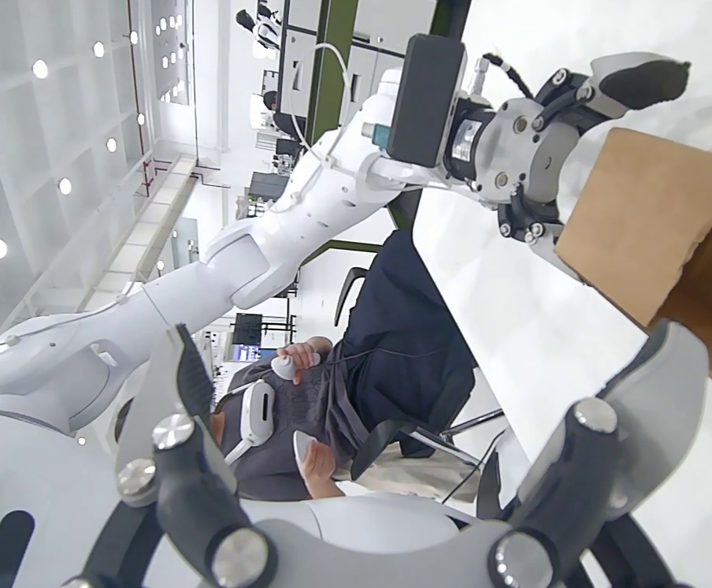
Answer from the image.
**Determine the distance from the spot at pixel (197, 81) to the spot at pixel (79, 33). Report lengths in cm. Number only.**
165.8

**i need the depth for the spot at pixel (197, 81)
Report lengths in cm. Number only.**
629.4

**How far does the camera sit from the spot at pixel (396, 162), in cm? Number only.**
36.1

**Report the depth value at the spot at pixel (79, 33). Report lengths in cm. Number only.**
502.1

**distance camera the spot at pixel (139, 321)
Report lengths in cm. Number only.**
49.2

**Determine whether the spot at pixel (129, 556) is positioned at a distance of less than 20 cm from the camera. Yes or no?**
Yes

